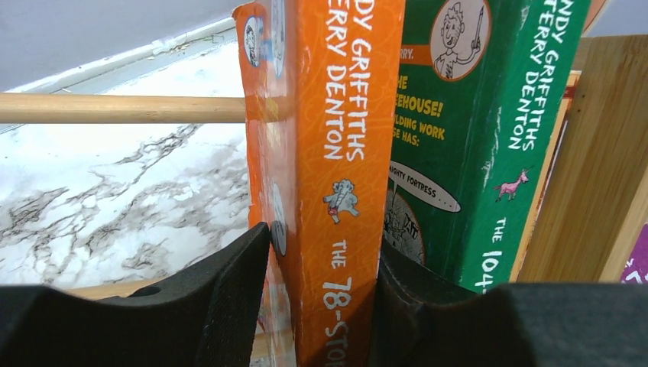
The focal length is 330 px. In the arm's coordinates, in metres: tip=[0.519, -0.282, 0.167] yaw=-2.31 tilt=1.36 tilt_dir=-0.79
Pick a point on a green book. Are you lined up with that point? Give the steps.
Green book: at (489, 50)
Where the gripper would land if lowered straight down: (310, 228)
Offset right in the image ≈ 0.025 m
Offset up in the image ≈ 0.015 m
Image right, in the arm's axes = (cos(yaw), sin(yaw)) = (cos(-2.31), sin(-2.31)) = (-0.674, -0.739)
Image up, in the arm's axes = (-sin(yaw), cos(yaw)) = (0.739, -0.674)
Move = offset right × image right + offset up × image up = 0.025 × (-0.674, -0.739) + 0.015 × (0.739, -0.674) = (-0.006, -0.029) m
Goal = tip + move = (0.519, -0.282) + (-0.006, -0.029) = (0.513, -0.311) m
Distance to move = √((-0.006)² + (-0.029)²) = 0.030 m
Lined up (within 0.02 m)? 0.030 ≥ 0.02, so no
